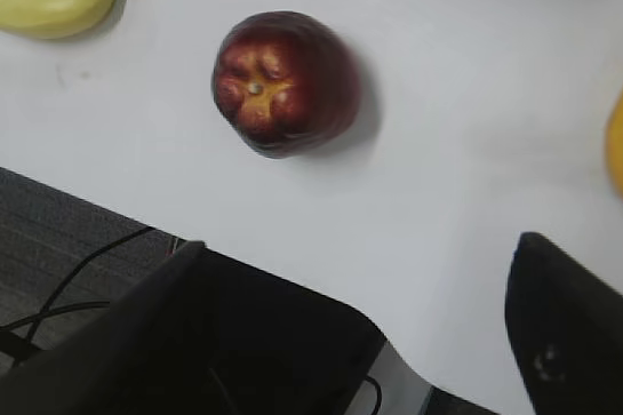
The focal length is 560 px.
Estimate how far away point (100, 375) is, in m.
0.071
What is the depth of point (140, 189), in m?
0.355
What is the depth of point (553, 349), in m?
0.100
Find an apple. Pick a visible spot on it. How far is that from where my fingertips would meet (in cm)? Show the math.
Where the fingertips would meet: pixel (362, 282), depth: about 12.1 cm
Apple: pixel (286, 88), depth: about 24.6 cm
Ahead = object depth - fingertip depth = 24.6 - 12.1 = 12.5 cm
Right of the fingertips: about -3.5 cm
Down from the fingertips: about -5.9 cm
Straight-line distance = sqrt(ahead^2 + right^2 + down^2) = sqrt(12.5^2 + (-3.5)^2 + (-5.9)^2) = 14.3 cm
